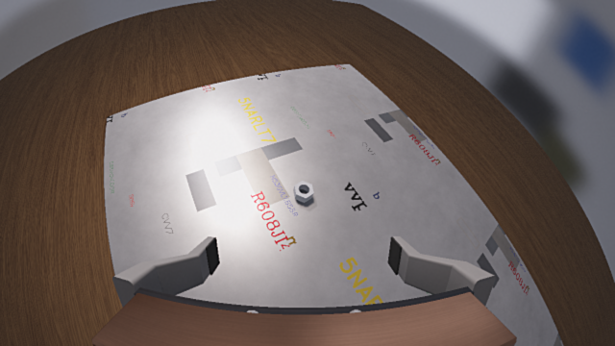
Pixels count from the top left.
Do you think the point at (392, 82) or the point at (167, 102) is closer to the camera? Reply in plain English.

The closer one is the point at (167, 102).

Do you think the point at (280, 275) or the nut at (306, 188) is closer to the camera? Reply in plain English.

The closer one is the point at (280, 275).

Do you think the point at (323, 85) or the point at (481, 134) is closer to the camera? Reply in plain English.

The closer one is the point at (323, 85).

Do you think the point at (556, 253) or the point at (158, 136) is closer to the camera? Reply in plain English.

The closer one is the point at (158, 136).

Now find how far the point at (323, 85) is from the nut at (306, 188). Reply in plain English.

My estimate is 30.0 cm.

